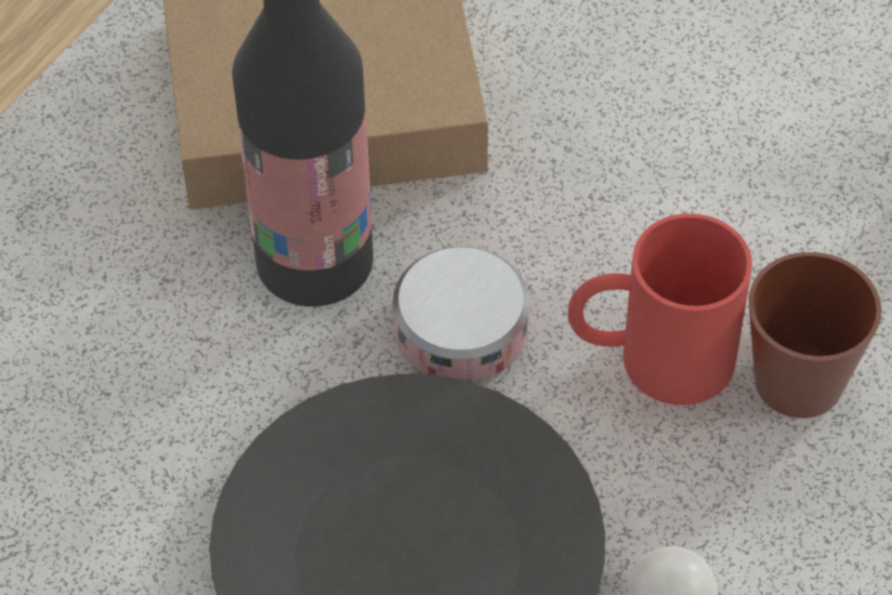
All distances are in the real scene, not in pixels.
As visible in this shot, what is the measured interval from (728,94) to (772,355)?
0.267 meters

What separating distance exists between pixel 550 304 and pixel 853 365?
8.02 inches

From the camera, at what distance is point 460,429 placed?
4.692 feet

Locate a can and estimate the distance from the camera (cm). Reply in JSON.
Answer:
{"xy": [461, 313], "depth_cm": 145.0}

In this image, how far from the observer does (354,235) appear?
57.32 inches

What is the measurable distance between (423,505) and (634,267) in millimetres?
190

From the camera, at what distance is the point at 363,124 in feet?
4.573

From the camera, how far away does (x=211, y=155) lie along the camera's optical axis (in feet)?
4.923

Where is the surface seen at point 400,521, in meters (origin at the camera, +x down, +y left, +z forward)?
(0.133, 0.027, 1.402)

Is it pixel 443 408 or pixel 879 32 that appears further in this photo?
pixel 879 32

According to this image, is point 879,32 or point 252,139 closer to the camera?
point 252,139

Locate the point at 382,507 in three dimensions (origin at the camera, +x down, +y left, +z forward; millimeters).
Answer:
(125, 38, 1408)

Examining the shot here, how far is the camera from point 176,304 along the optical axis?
149.8cm

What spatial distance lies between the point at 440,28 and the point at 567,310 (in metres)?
0.214

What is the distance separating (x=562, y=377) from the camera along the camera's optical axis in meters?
1.464

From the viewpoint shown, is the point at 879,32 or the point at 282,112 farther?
the point at 879,32

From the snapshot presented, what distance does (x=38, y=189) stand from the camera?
1.552 meters

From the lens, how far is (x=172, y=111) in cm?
158.9
